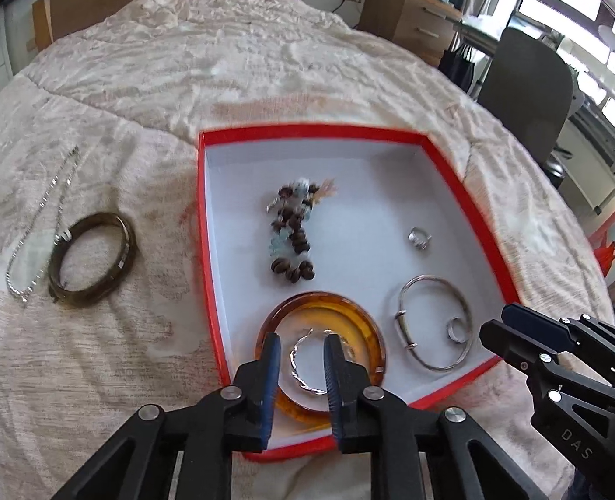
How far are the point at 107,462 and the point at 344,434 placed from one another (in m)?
0.066

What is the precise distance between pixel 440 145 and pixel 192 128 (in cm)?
27.7

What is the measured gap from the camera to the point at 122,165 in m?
0.186

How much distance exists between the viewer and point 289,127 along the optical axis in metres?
0.194

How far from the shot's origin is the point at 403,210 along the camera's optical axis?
0.219 meters

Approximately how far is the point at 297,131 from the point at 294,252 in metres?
0.098

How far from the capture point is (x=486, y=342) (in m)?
0.129

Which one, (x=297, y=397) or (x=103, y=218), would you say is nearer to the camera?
(x=297, y=397)

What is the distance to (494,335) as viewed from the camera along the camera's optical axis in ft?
0.409

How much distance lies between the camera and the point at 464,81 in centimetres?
119.3

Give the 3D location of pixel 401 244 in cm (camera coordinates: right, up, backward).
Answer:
(7.2, 0.5, -19.9)

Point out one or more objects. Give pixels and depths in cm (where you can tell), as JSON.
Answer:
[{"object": "fat orange bangle", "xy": [356, 320]}, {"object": "red box", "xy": [368, 186], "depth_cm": 22.4}, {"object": "pale cover", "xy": [155, 80], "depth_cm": 30.0}, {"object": "thin silver chain", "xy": [20, 245]}, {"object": "dark green bangle", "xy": [92, 259]}, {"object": "twisted silver ring", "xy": [299, 368]}]

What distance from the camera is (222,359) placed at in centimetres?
10.8

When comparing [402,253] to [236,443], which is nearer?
[236,443]

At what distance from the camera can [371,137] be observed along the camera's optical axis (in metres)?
0.220

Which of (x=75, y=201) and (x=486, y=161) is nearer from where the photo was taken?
(x=75, y=201)

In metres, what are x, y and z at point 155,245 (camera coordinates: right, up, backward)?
(-0.098, 0.005, -0.154)

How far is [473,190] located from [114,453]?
34.1 cm
